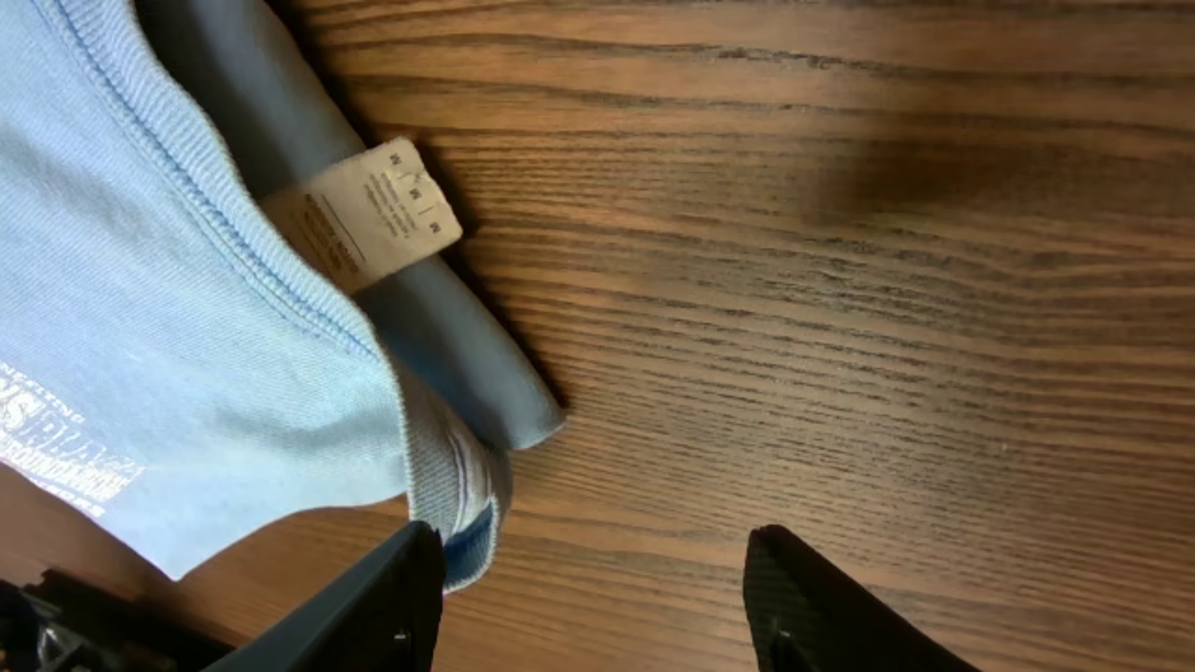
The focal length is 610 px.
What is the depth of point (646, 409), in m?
0.16
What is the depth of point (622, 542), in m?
0.19
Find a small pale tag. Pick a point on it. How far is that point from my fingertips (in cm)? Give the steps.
Where the fingertips would meet: at (590, 555), depth ~ 9.5 cm
Small pale tag: at (363, 221), depth ~ 13.7 cm
Forward = object depth - fingertip depth = 13.7 - 9.5 = 4.2 cm
Right of the fingertips ~ -5.1 cm
Down from the fingertips ~ -6.0 cm
Total distance = sqrt(forward**2 + right**2 + down**2) = sqrt(4.2**2 + (-5.1)**2 + (-6.0)**2) = 8.9 cm
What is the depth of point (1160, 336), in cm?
10.9
